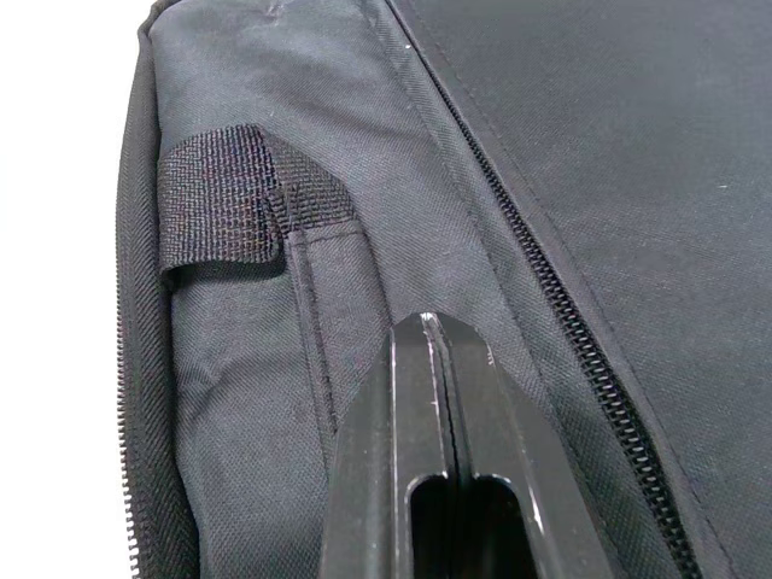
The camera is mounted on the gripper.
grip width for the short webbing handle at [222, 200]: 48 millimetres
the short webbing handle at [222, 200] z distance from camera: 117 millimetres
